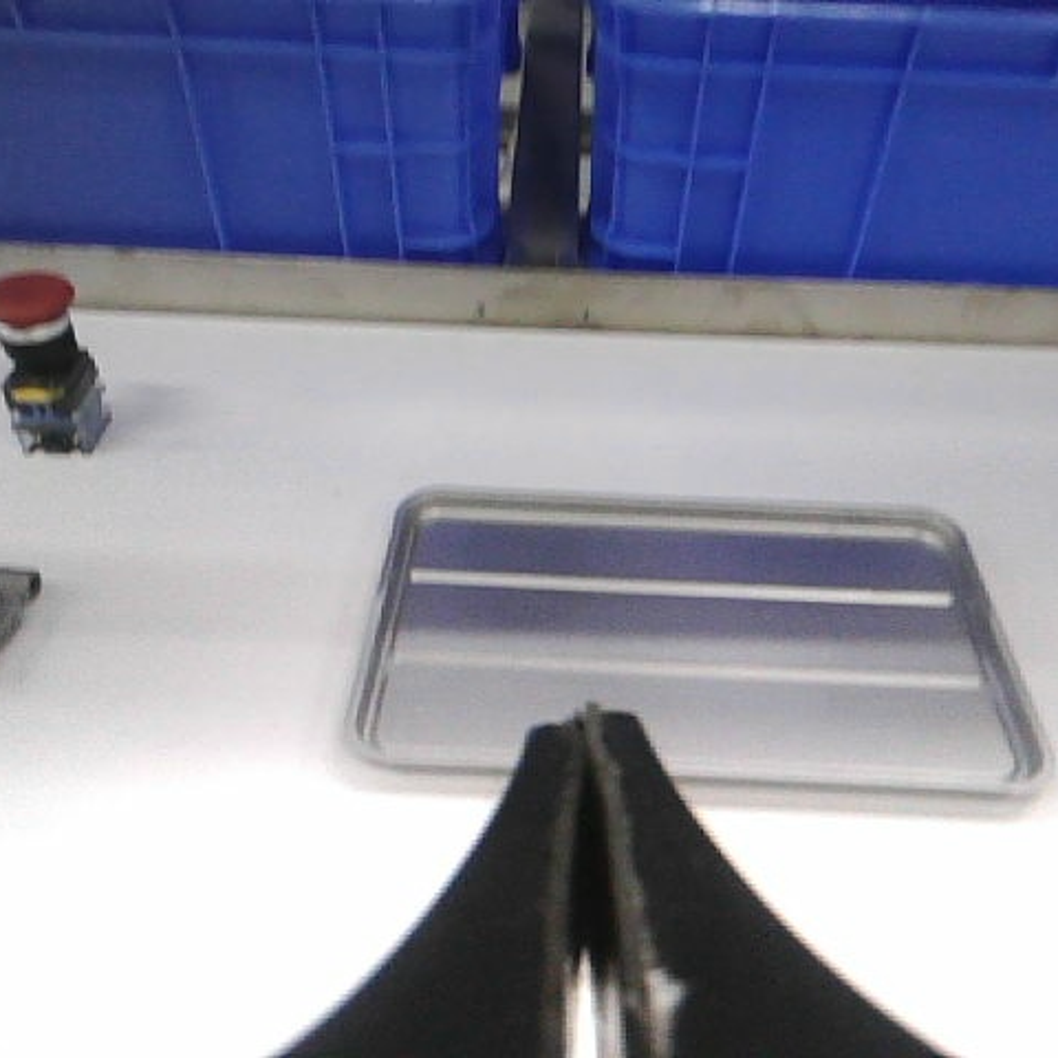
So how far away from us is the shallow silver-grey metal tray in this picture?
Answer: 40.9 cm.
